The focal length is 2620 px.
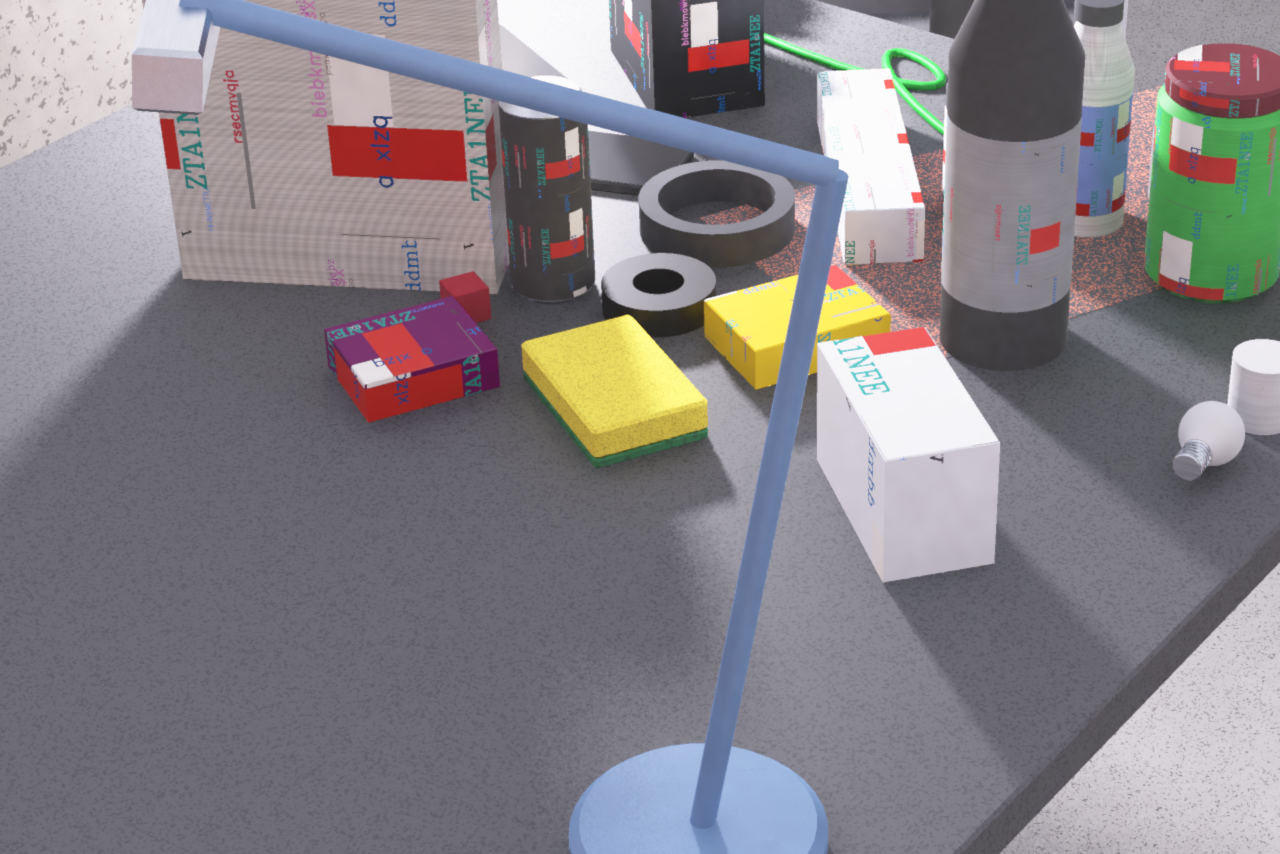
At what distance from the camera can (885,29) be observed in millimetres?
1947

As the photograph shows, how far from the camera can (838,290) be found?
1571mm

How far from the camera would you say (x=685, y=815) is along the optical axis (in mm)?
1196

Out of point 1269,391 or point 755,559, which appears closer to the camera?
point 755,559

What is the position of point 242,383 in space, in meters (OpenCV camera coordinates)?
(-0.236, -0.026, 1.558)

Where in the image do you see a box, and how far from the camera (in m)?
(412, 358), 1.522 m

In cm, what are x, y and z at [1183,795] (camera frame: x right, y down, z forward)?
(54.6, 37.0, 263.0)

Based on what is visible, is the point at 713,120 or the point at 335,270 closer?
the point at 335,270

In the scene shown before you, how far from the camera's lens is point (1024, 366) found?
153.9 cm

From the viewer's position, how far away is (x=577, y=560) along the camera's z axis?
1396mm

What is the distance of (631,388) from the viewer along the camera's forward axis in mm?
1490

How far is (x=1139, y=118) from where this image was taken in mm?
1809

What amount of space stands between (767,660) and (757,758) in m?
0.099

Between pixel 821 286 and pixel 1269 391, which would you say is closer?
pixel 821 286

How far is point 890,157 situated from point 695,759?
1.908 feet

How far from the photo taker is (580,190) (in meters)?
1.587

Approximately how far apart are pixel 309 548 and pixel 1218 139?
579mm

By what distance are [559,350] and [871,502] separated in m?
0.248
